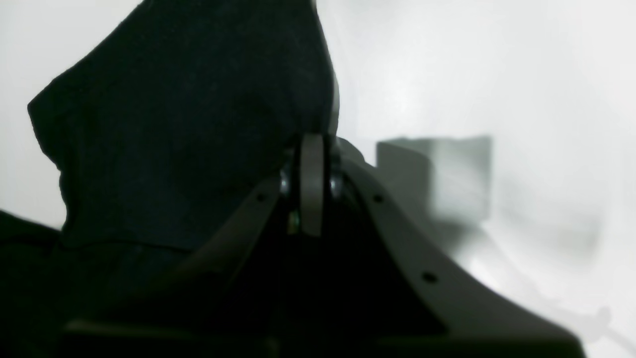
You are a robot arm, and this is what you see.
Which has the lower depth value, the point at (461, 298) or the point at (241, 223)?
Answer:
It's the point at (461, 298).
Find the distance between the point at (241, 223) and the point at (461, 298). Report lengths in metres.
Answer:
Estimated: 0.056 meters.
What's the range from the camera to the point at (439, 308), in metres?
Answer:
That's 0.050 meters.
